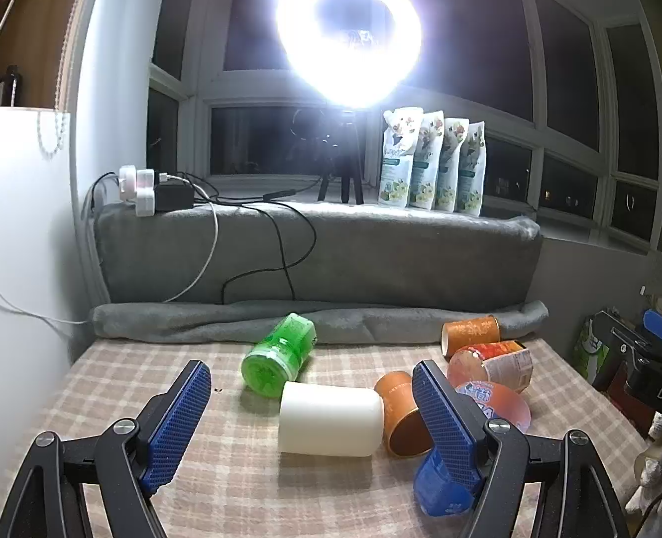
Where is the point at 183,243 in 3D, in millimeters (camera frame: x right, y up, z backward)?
(-230, 42, -441)

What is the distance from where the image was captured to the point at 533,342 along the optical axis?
0.485 metres

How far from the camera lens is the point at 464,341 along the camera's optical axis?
0.422m

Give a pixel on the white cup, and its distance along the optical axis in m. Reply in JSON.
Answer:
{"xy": [329, 420], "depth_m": 0.250}

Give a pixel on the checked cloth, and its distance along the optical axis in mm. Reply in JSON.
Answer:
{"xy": [228, 498], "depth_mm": 207}

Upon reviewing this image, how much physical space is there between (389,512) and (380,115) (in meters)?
1.252

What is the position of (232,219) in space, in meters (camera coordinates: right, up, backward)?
(-0.148, 0.075, -0.442)

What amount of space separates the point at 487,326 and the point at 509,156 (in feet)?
4.102

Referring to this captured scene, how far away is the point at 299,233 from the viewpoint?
0.459 metres

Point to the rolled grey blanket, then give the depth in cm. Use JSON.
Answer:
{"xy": [318, 322], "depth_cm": 45.8}

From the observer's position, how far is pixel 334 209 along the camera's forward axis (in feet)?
1.549

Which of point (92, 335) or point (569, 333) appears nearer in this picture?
point (92, 335)

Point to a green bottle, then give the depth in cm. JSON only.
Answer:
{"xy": [279, 353], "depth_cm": 34.2}

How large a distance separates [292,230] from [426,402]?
384 millimetres

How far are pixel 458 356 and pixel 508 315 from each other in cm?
22.8

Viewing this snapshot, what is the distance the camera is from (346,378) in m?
0.398

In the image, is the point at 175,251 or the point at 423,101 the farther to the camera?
the point at 423,101

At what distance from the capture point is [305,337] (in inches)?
15.92

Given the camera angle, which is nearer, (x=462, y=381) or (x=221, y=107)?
(x=462, y=381)

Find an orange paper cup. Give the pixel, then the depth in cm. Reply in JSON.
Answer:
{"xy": [401, 414], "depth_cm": 26.3}

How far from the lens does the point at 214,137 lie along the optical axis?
3.620 ft

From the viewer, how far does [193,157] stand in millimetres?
1047
